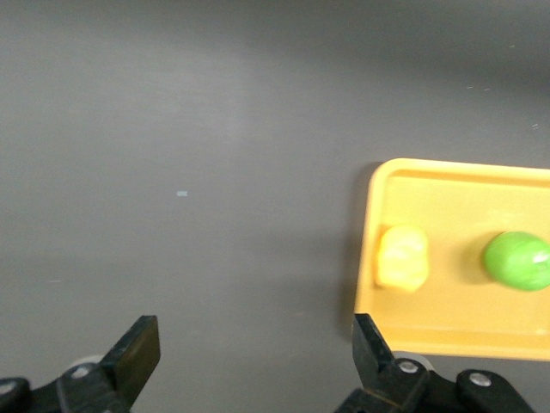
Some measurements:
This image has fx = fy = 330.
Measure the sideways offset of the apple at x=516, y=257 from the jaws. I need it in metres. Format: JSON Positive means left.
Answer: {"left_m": -0.312}
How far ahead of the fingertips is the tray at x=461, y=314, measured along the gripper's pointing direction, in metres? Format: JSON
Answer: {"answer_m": 0.306}
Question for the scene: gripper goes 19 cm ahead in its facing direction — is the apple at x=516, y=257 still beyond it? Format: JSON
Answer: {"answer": true}
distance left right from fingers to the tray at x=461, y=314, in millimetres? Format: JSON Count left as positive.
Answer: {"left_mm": -275}
